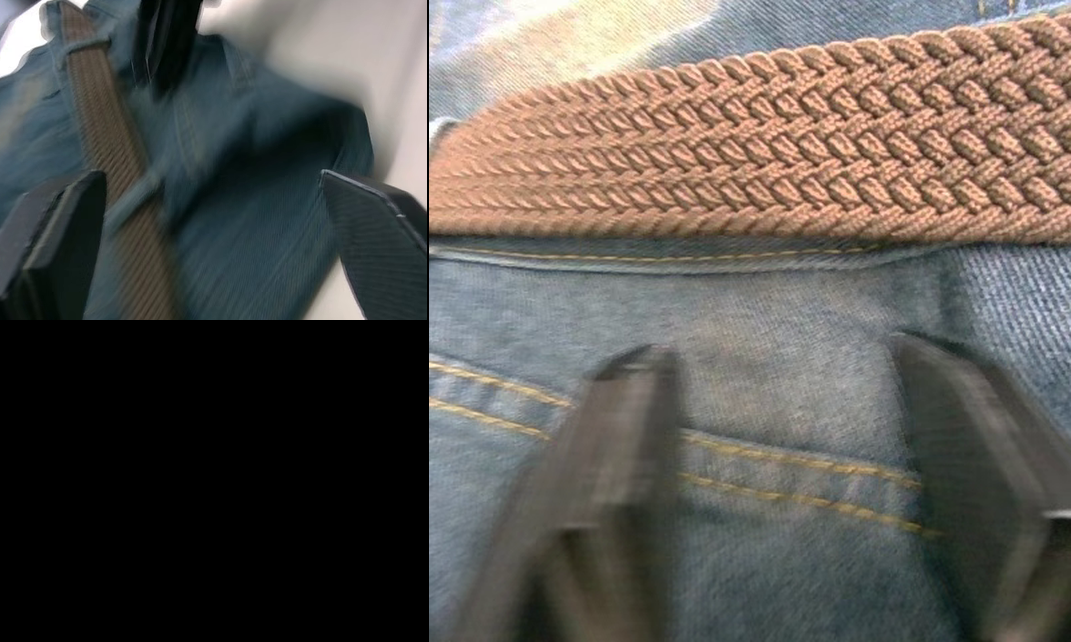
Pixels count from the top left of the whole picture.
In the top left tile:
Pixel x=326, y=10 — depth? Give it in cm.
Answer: Its depth is about 23.3 centimetres.
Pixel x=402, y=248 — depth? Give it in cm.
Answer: Its depth is about 6.9 centimetres.
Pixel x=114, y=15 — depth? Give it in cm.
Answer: Its depth is about 34.4 centimetres.
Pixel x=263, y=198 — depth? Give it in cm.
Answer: Its depth is about 17.0 centimetres.
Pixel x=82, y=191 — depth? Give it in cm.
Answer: Its depth is about 7.3 centimetres.
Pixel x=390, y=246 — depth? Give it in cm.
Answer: Its depth is about 7.2 centimetres.
